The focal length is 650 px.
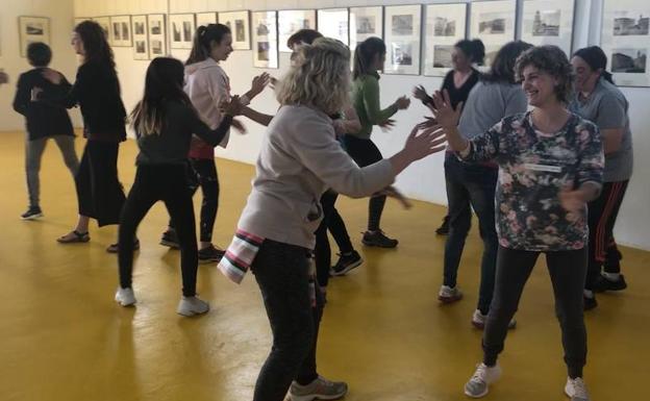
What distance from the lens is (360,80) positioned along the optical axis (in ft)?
14.1

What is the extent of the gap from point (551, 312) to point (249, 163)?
5812 mm

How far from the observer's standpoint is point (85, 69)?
4430mm

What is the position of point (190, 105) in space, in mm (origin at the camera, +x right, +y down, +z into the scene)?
(-715, -502, 3449)

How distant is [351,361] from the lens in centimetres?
307

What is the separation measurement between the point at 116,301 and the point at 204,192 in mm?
1019

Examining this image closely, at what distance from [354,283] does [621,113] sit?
72.6 inches

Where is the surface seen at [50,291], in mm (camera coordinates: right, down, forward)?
(-1688, 557, 4004)

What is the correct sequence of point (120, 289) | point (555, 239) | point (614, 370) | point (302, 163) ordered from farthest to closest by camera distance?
point (120, 289), point (614, 370), point (555, 239), point (302, 163)

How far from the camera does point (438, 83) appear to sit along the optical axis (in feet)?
20.7

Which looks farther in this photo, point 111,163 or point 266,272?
point 111,163

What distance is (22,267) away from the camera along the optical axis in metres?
4.45

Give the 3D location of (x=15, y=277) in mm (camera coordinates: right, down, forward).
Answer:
(-2018, 502, 4238)

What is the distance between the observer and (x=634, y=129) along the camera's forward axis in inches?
191

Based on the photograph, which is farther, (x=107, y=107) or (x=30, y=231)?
(x=30, y=231)

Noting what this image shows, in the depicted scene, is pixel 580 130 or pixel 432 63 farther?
pixel 432 63

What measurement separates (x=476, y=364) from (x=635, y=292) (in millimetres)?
1562

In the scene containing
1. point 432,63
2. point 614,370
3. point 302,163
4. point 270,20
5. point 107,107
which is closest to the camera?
point 302,163

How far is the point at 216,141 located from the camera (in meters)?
3.40

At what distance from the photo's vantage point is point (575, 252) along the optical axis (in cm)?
247

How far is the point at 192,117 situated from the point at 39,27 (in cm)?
1001

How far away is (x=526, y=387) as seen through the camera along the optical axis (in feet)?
9.30

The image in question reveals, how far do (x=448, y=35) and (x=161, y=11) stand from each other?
5.46 m
